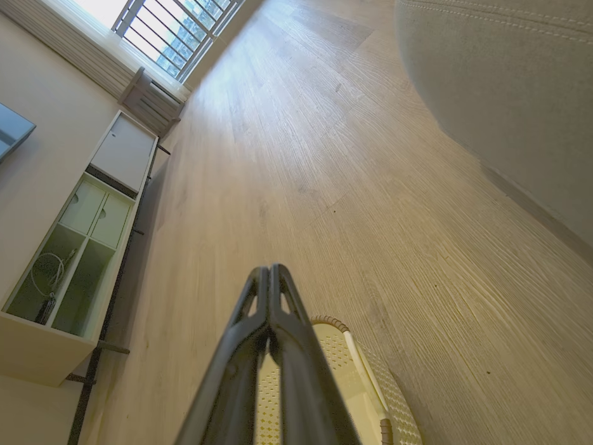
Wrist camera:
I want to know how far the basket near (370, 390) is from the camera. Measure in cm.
The camera is 37.9 centimeters from the basket near (370, 390).
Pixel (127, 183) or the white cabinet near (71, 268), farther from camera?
It's pixel (127, 183).
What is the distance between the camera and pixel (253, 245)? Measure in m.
1.013 meters.
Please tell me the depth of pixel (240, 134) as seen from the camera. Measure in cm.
About 165.4 centimeters from the camera.
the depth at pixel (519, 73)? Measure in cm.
Roughly 24.2 centimeters from the viewpoint.
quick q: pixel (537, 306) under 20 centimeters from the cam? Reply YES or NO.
NO
